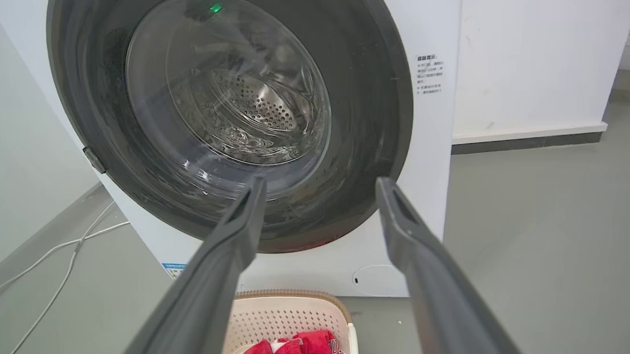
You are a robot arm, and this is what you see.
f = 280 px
point (41, 154) range from camera	108 centimeters.
point (183, 104) range from camera	45 centimeters.
lens-to-point (56, 90) distance	41 centimeters.
distance from camera to point (13, 152)	100 centimeters.
estimated depth of point (25, 117)	101 centimeters.
